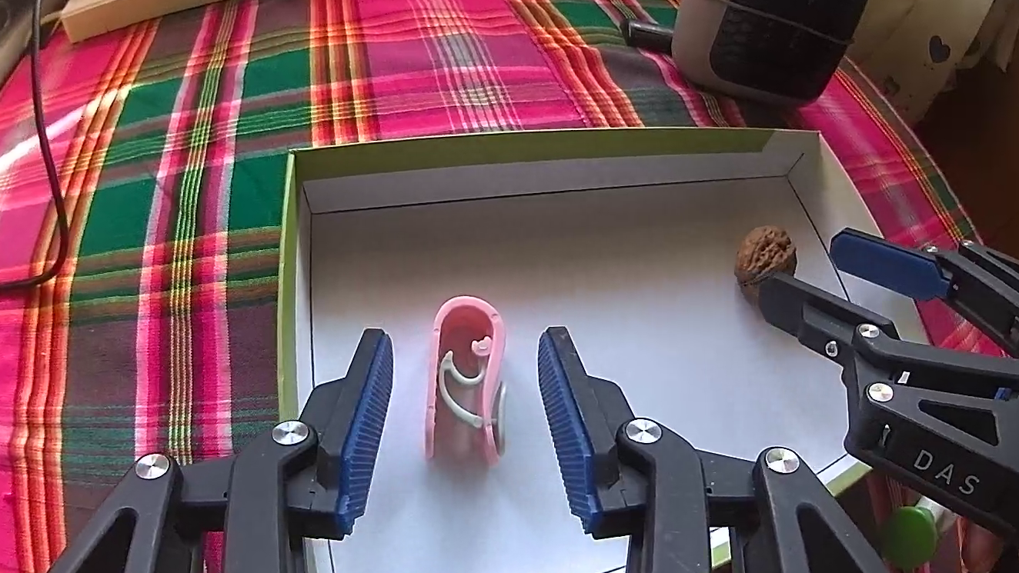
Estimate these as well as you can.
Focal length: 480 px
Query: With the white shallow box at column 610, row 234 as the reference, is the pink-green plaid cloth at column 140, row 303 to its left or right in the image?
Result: left
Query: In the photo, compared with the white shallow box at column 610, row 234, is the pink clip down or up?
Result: down
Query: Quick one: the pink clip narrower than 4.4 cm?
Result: yes
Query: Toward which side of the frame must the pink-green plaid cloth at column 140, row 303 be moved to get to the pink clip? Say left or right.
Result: right
